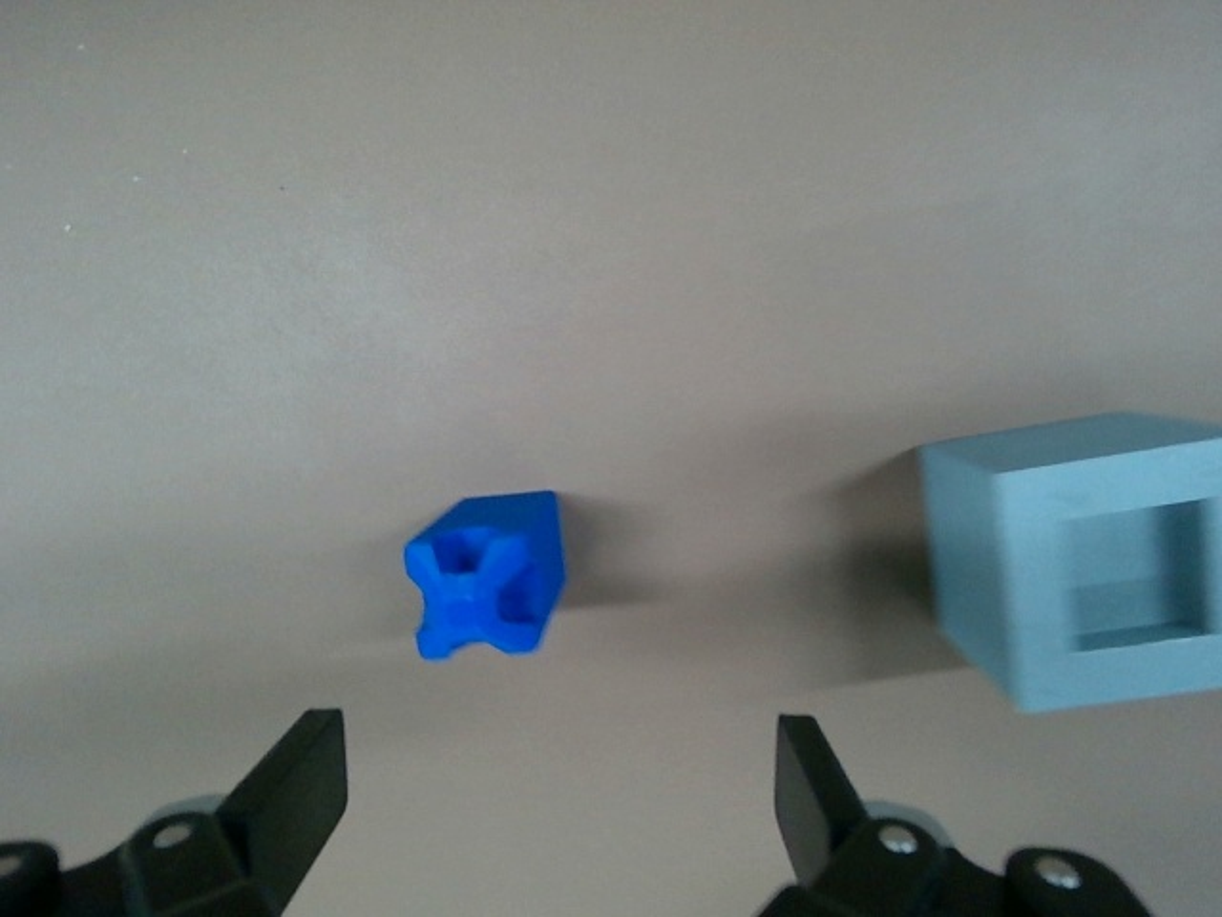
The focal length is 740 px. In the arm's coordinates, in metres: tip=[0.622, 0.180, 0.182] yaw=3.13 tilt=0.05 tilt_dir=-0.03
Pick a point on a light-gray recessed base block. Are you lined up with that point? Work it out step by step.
Light-gray recessed base block: at (1079, 566)
Spot straight below the gripper: (622, 524)
Gap right in the image ≈ 0.171 m
Gap up in the image ≈ -0.003 m
Image right, in the arm's axes = (cos(yaw), sin(yaw)) = (cos(3.13), sin(3.13)) = (-1.000, 0.012)
Image up, in the arm's axes = (-sin(yaw), cos(yaw)) = (-0.012, -1.000)
Move = gap right × image right + gap up × image up = 0.171 × (-1.000, 0.012) + (-0.003) × (-0.012, -1.000) = (-0.171, 0.005) m
New position = tip + move = (0.622, 0.180) + (-0.171, 0.005) = (0.451, 0.185) m
Length of the move = √((-0.171)² + 0.005²) = 0.171 m
Lined up (within 0.02 m)? 0.171 ≥ 0.02, so no
